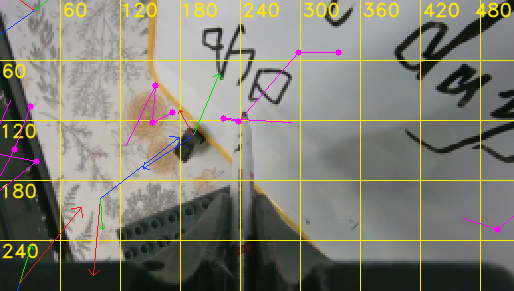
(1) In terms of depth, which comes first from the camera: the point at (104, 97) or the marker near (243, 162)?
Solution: The marker near (243, 162).
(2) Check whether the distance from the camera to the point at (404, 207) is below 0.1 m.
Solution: No.
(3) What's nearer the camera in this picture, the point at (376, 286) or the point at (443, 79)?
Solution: The point at (376, 286).
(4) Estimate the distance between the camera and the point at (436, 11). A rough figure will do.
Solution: 0.12 m.
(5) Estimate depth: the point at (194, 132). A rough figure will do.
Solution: 0.25 m.
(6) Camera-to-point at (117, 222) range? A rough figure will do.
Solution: 0.30 m.
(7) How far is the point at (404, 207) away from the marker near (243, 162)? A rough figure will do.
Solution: 0.08 m.
